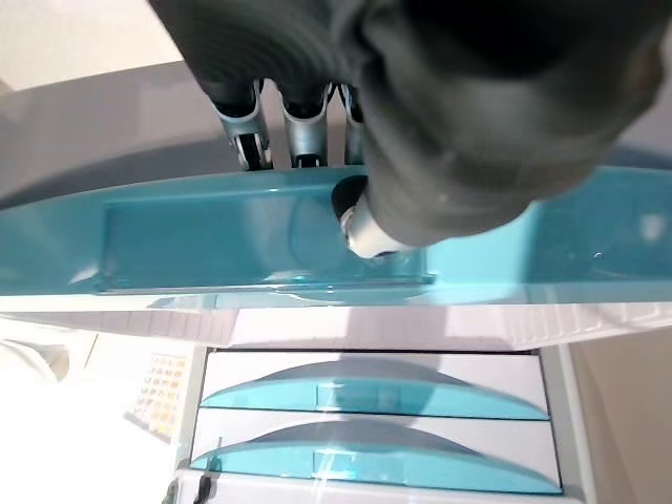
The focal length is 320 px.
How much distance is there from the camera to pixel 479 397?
34.9 centimetres
